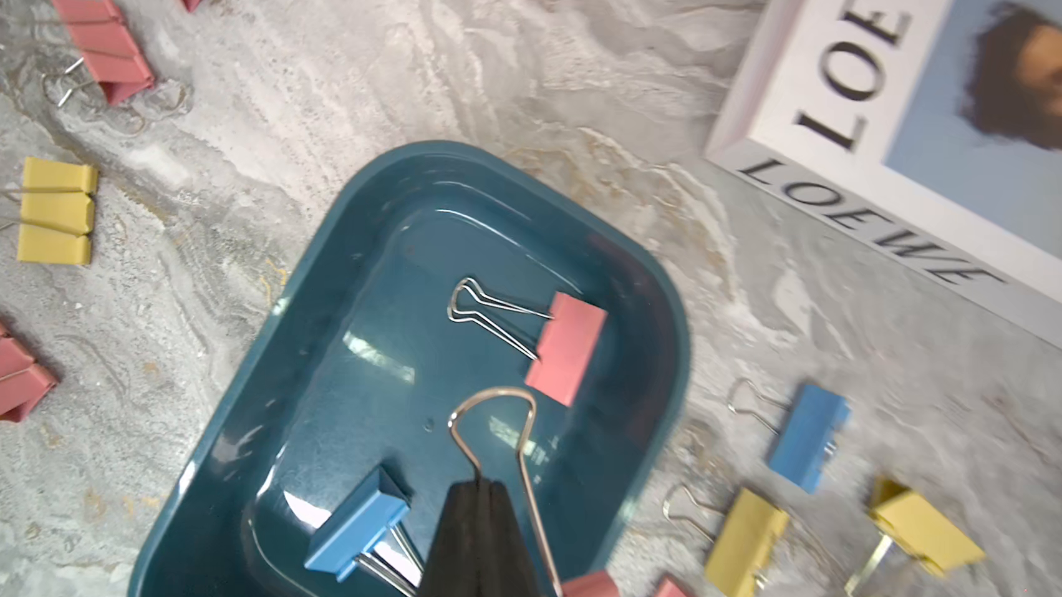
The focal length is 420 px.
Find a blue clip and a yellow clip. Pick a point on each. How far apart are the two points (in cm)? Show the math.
Blue clip: at (806, 445), depth: about 23.1 cm
Yellow clip: at (910, 521), depth: about 22.9 cm
Difference across the image: about 6.7 cm
Depth difference = 23.1 - 22.9 = 0.2 cm
Straight-line distance = sqrt(difference across the image^2 + depth difference^2) = sqrt(6.7^2 + 0.2^2) = 6.7 cm
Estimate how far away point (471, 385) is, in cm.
23.4
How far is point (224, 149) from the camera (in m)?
0.240
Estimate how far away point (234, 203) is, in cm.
23.9
